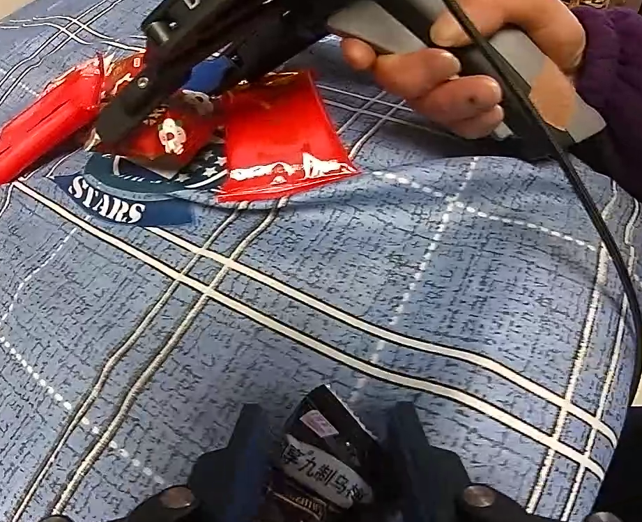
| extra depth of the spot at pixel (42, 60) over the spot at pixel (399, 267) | 132 mm |
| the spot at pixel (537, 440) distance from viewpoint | 119 mm |
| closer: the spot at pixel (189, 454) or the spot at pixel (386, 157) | The spot at pixel (189, 454) |
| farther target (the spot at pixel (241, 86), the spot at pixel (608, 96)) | The spot at pixel (241, 86) |
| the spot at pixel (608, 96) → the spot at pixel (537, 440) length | 159 mm |
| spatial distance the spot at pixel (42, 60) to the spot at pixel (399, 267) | 367 mm |
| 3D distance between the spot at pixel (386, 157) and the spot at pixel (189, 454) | 160 mm |
